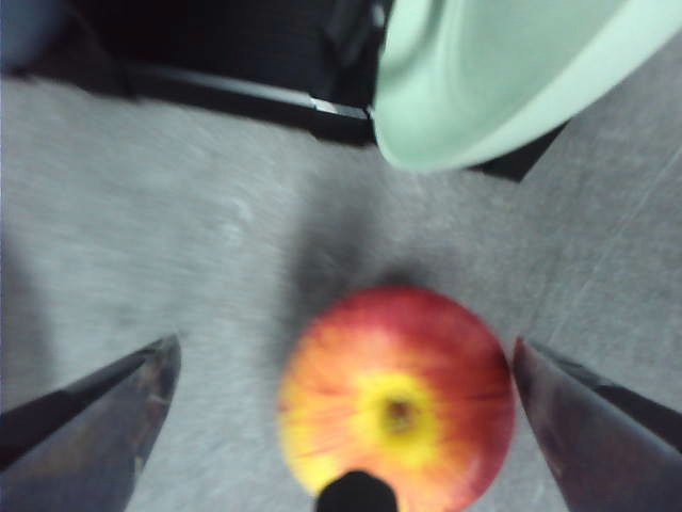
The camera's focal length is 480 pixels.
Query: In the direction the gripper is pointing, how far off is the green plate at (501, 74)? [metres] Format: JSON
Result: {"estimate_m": 0.030}
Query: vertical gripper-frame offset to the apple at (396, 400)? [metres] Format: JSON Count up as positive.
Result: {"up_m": -0.011}
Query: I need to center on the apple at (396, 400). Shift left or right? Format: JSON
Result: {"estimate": "right"}
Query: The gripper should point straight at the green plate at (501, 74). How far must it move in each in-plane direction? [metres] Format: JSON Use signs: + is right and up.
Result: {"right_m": 0.043, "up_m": 0.071}
